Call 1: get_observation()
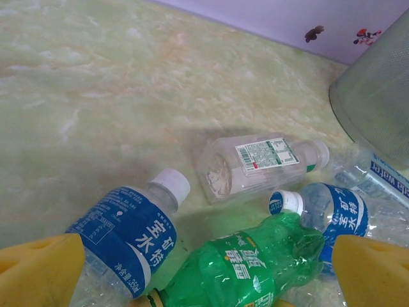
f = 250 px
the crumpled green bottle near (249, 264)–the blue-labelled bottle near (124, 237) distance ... 3.4 in.
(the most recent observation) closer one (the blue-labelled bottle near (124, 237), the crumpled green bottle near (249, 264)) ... The blue-labelled bottle.
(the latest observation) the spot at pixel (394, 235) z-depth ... 10.3 in.
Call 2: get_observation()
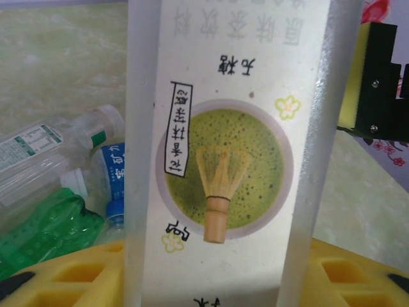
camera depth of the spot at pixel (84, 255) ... 2.8 in.
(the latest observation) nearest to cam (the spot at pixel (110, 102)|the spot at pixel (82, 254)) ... The spot at pixel (82, 254).
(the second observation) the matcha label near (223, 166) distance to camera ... 2.1 in.
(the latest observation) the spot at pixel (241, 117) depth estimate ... 2.1 in.
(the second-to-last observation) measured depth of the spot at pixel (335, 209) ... 9.3 in.
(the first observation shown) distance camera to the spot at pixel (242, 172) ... 8.5 in.
